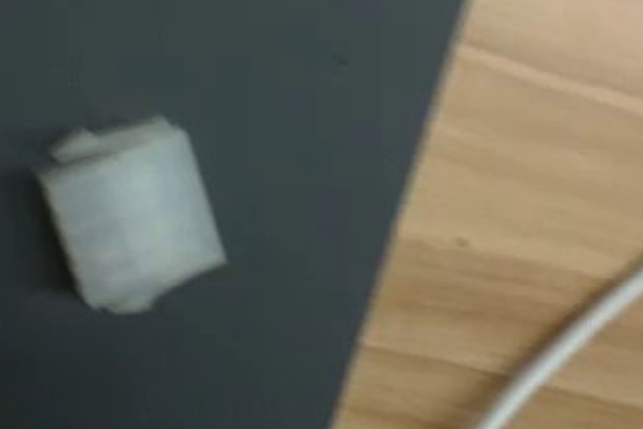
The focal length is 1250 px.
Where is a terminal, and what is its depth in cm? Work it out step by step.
Location: (130, 213)
Edge pixels: (103, 128), (160, 299)
Apparent size = sqrt((160 - 103)^2 + (299 - 128)^2) = 180 px
Physical size: about 3.2 cm
Depth = focal length * physical size / apparent size = 1250 * 3.2 / 180 = 22.2 cm
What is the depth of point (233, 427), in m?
0.240
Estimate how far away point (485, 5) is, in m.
0.248
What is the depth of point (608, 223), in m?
0.270
